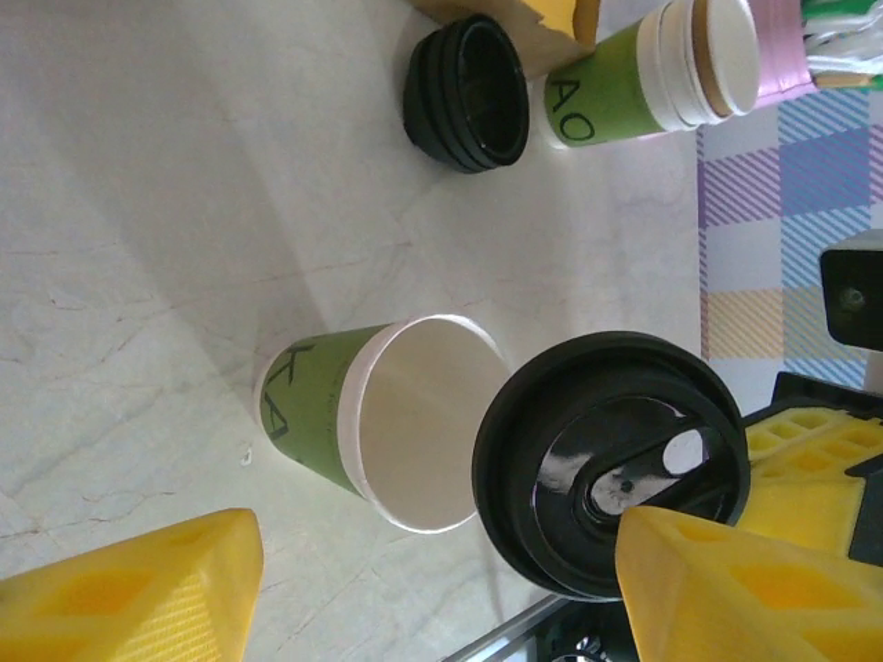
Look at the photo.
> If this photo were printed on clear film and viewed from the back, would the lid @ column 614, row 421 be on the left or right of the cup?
left
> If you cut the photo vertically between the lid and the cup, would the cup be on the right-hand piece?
no
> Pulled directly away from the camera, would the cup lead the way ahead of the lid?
yes
